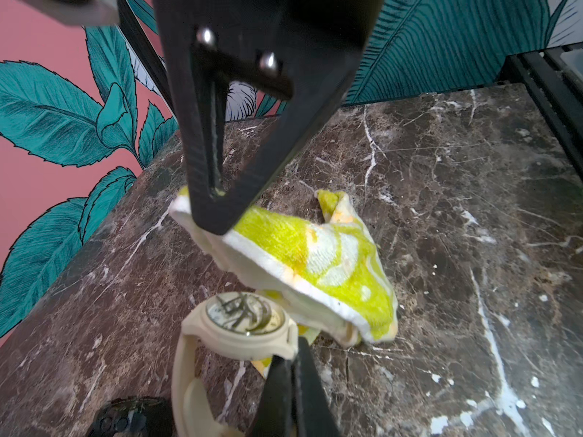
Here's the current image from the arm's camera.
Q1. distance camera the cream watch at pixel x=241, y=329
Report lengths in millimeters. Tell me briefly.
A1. Somewhere near 82 mm.

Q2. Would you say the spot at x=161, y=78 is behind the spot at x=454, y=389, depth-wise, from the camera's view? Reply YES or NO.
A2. YES.

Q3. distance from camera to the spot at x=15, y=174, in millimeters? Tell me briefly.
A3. Approximately 394 mm.

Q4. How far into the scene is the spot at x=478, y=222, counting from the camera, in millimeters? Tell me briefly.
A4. Maybe 266 mm.

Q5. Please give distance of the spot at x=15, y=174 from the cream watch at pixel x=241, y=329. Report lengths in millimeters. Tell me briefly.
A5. Estimated: 538 mm.

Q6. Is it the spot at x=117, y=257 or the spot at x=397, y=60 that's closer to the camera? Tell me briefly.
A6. The nearer one is the spot at x=117, y=257.

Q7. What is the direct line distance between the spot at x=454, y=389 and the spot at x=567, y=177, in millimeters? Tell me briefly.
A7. About 254 mm apart.

